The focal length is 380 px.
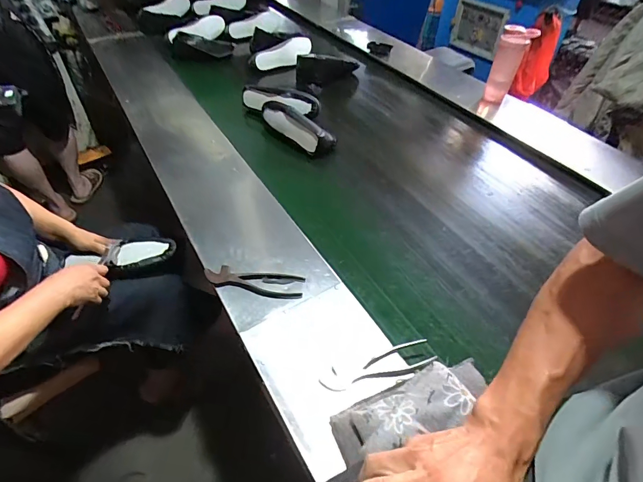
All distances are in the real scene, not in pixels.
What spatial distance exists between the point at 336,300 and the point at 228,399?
0.723 metres

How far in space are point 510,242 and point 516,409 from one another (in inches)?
23.39

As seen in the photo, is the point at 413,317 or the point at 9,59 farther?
the point at 9,59

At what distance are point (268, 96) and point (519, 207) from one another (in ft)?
2.598

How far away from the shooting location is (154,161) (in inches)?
40.40

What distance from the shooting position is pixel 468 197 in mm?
995

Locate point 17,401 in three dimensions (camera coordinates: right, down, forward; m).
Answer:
(-0.675, 0.356, 0.838)

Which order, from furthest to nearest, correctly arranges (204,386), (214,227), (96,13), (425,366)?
1. (96,13)
2. (204,386)
3. (214,227)
4. (425,366)

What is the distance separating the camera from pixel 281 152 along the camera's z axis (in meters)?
1.177

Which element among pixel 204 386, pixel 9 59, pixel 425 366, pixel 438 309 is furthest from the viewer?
pixel 9 59

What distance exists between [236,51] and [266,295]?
4.372ft

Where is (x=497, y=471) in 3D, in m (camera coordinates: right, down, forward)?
(0.152, 0.199, 0.326)

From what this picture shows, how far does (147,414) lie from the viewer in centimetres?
116.5

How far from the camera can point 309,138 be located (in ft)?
3.472

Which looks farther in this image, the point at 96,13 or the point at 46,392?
the point at 96,13

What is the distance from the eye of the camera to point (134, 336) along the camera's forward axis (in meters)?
0.918

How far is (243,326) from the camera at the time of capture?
684mm

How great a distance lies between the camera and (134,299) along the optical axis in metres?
0.908

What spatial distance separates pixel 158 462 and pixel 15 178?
4.608ft

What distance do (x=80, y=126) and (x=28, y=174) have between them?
1.693ft

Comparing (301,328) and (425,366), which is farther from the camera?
(301,328)

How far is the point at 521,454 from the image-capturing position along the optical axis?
0.334 metres

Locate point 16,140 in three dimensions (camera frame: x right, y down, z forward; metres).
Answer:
(-1.334, -0.439, 1.652)
